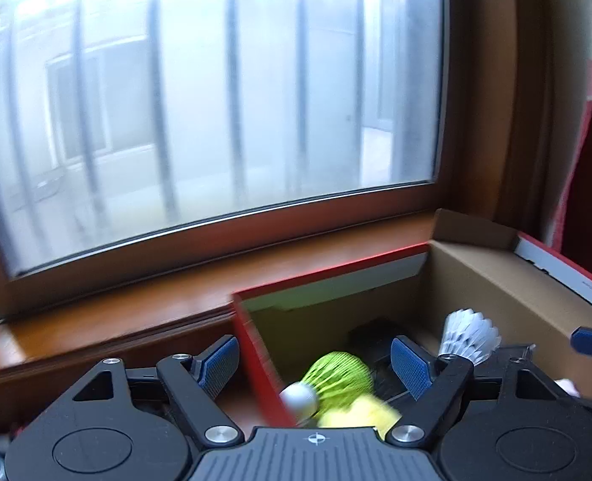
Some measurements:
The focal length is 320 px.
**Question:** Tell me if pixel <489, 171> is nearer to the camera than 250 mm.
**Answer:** No

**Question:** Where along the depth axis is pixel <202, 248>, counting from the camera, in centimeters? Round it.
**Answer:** 37 cm

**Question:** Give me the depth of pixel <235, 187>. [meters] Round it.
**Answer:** 0.51 m

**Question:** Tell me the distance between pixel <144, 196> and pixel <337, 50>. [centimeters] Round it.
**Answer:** 40 cm

